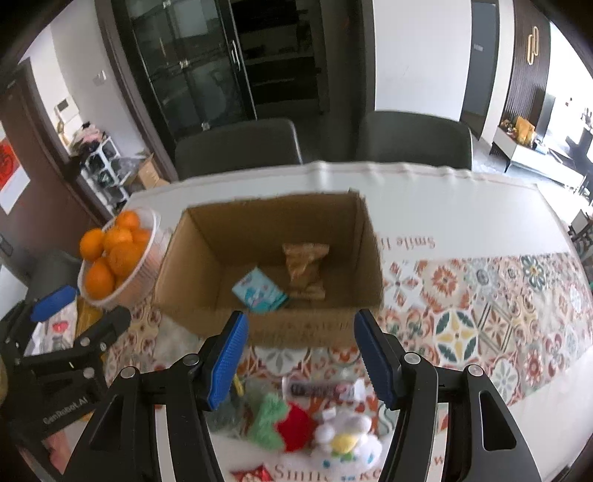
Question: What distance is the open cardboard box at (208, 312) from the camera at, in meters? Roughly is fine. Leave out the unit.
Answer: 0.19

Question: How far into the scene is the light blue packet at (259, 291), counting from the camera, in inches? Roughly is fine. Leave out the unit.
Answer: 13

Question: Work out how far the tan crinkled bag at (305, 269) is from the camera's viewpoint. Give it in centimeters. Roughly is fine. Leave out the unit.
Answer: 33

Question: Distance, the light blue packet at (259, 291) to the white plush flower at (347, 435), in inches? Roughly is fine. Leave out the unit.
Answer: 9

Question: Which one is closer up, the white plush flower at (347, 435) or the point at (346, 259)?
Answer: white plush flower at (347, 435)

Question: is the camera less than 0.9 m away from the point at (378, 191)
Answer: Yes

